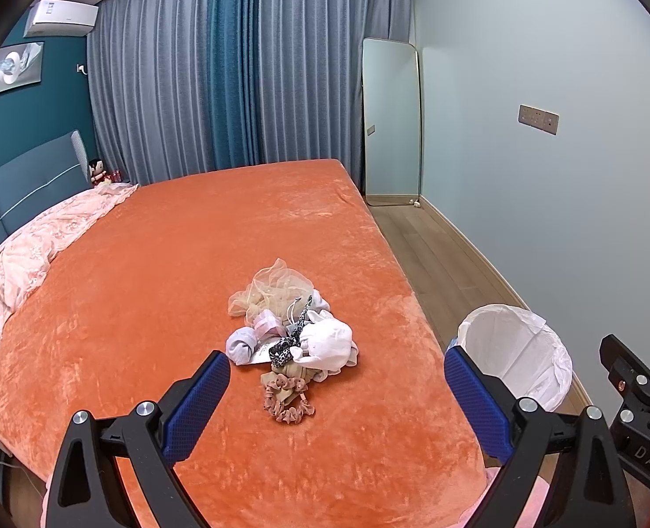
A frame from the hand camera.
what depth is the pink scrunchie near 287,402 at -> 0.356 m
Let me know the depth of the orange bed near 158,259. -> 0.733 m
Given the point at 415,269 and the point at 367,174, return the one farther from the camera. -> the point at 367,174
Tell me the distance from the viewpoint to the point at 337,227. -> 0.825 m
